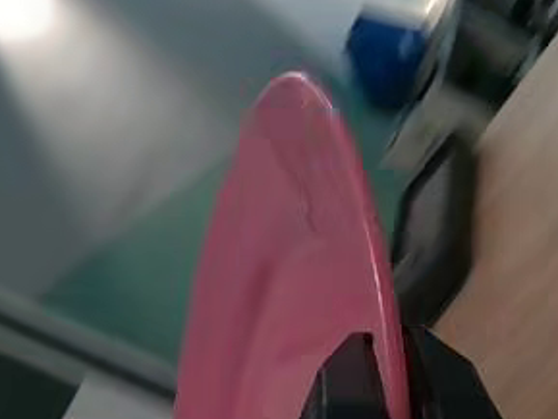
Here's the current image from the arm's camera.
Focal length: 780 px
The spot at pixel (x=248, y=170) sits 8.5 inches from the camera.
Measured from the camera, the closer of the spot at pixel (x=184, y=381) and the spot at pixel (x=524, y=369) is the spot at pixel (x=184, y=381).
The Euclidean distance from the spot at pixel (x=514, y=329) to the spot at pixel (x=248, y=170) measures 10.4 inches.
From the spot at pixel (x=524, y=369) to the spot at pixel (x=350, y=389) it is 13.0 inches.
